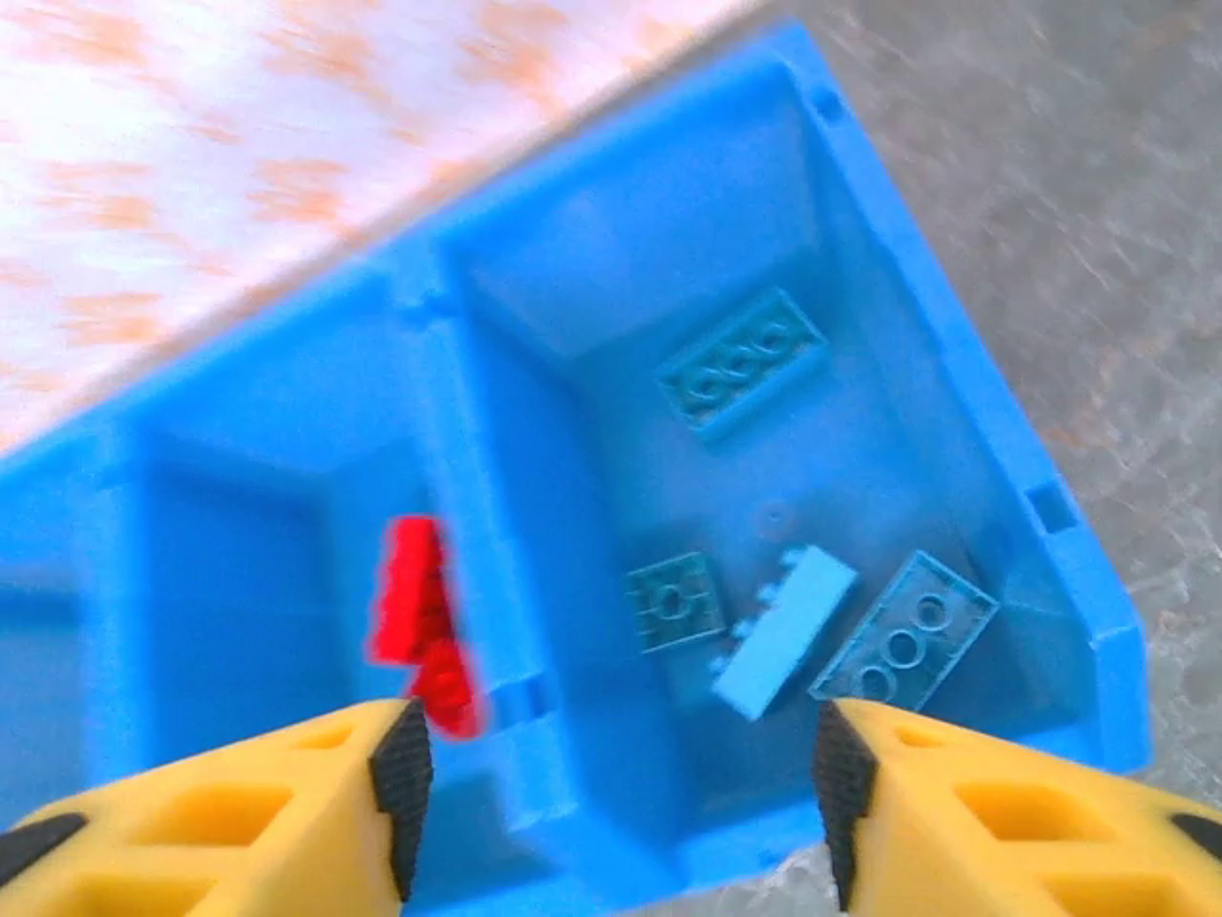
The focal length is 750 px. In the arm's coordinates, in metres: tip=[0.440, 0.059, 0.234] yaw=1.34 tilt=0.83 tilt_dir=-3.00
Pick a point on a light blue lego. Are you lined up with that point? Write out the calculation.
Light blue lego: pixel (816, 587)
Where the gripper would land if lowered vertically: (830, 701)
Offset right in the picture ≈ 0.002 m
Offset up in the picture ≈ 0.039 m
Picture right, in the arm's axes = (cos(yaw), sin(yaw)) = (cos(1.34), sin(1.34)) = (0.229, 0.973)
Picture up, in the arm's axes = (-sin(yaw), cos(yaw)) = (-0.973, 0.229)
Move = offset right · picture right + offset up · picture up = 0.002 · (0.229, 0.973) + 0.039 · (-0.973, 0.229) = (-0.037, 0.011) m
Target = tip + move = (0.440, 0.059) + (-0.037, 0.011) = (0.403, 0.070) m
Length of the move = √((-0.037)² + 0.011²) = 0.039 m
Lined up (within 0.02 m)? 0.039 ≥ 0.02, so no
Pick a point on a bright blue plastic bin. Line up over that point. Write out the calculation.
Bright blue plastic bin: pixel (464, 377)
Where the gripper would land if lowered vertically: (830, 701)
Offset right in the picture ≈ -0.095 m
Offset up in the picture ≈ 0.103 m
Picture right, in the arm's axes = (cos(yaw), sin(yaw)) = (cos(1.34), sin(1.34)) = (0.229, 0.973)
Picture up, in the arm's axes = (-sin(yaw), cos(yaw)) = (-0.973, 0.229)
Move = offset right · picture right + offset up · picture up = -0.095 · (0.229, 0.973) + 0.103 · (-0.973, 0.229) = (-0.122, -0.069) m
Target = tip + move = (0.440, 0.059) + (-0.122, -0.069) = (0.318, -0.010) m
Length of the move = √((-0.122)² + (-0.069)²) = 0.140 m
Lined up before moving (within 0.02 m)? 0.140 ≥ 0.02, so no
